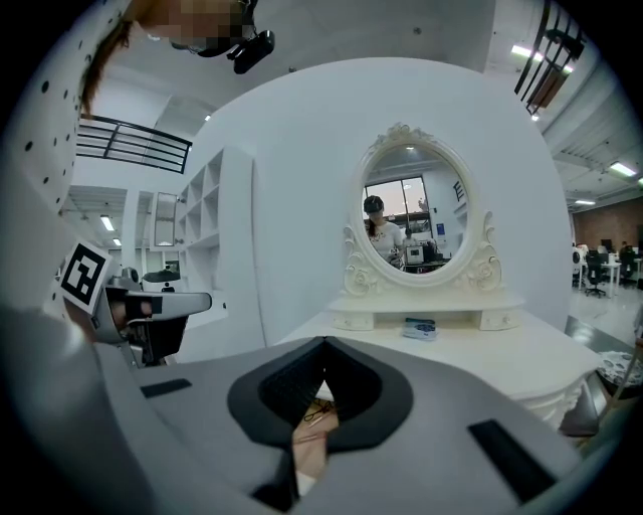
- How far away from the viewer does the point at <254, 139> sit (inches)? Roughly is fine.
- 40 in
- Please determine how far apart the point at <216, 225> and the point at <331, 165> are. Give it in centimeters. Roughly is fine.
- 93 cm
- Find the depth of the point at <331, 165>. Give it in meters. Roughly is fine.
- 0.73 m
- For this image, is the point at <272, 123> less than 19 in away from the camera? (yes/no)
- no
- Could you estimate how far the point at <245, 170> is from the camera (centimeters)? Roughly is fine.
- 96 cm
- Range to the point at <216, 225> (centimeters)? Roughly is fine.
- 101 cm
